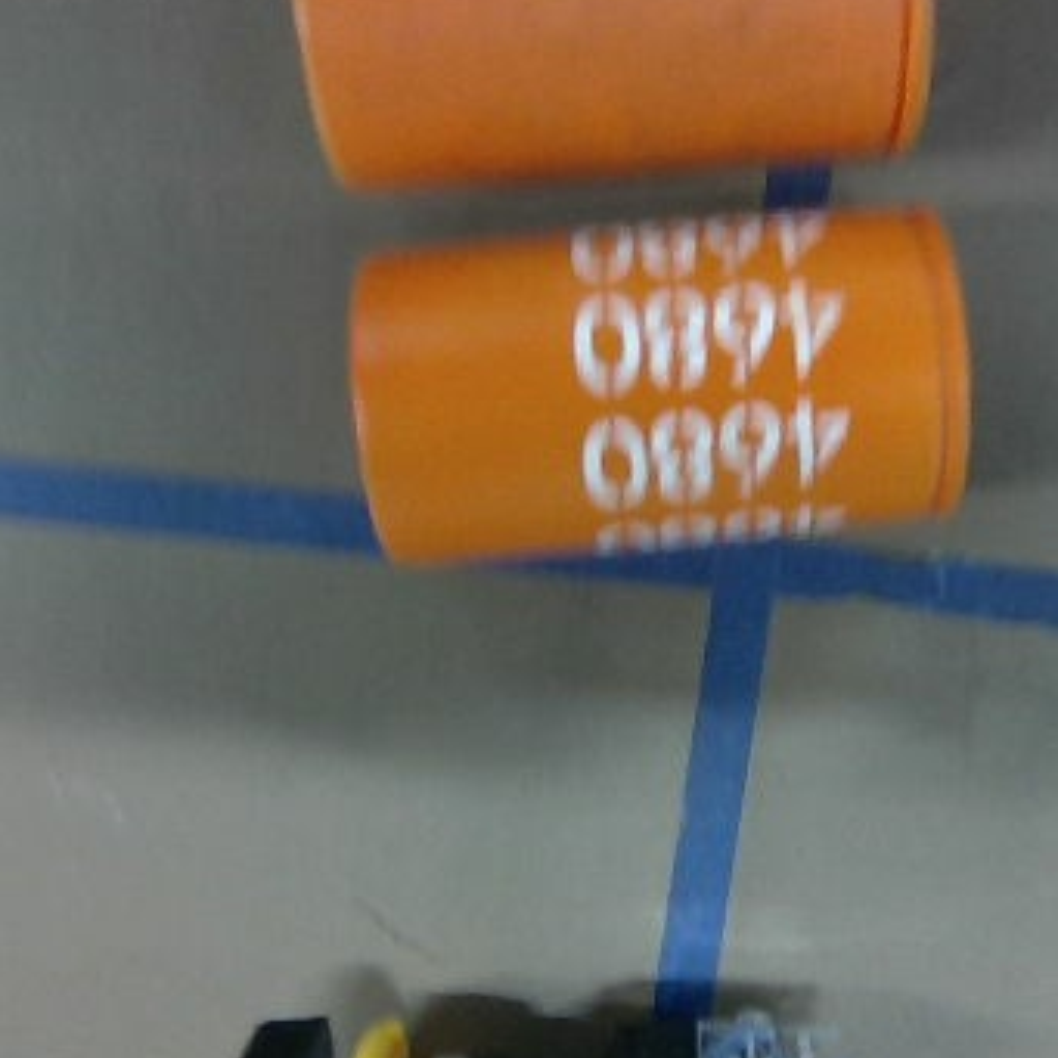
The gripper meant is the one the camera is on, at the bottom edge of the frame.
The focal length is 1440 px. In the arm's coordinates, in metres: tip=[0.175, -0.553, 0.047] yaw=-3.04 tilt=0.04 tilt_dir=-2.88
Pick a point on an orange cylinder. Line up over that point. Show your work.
Orange cylinder: at (591, 4)
Going straight down, the gripper lands at: (716, 846)
Offset right in the picture ~ -0.016 m
Offset up in the picture ~ 0.118 m
Picture right, in the arm's axes = (cos(yaw), sin(yaw)) = (cos(-3.04), sin(-3.04)) = (-0.995, -0.101)
Picture up, in the arm's axes = (-sin(yaw), cos(yaw)) = (0.101, -0.995)
Move = offset right * picture right + offset up * picture up = -0.016 * (-0.995, -0.101) + 0.118 * (0.101, -0.995) = (0.028, -0.116) m
Target = tip + move = (0.175, -0.553) + (0.028, -0.116) = (0.203, -0.669) m
Distance to move = sqrt(0.028**2 + (-0.116)**2) = 0.119 m
Lined up to begin with (within 0.02 m)? 0.119 >= 0.02, so no
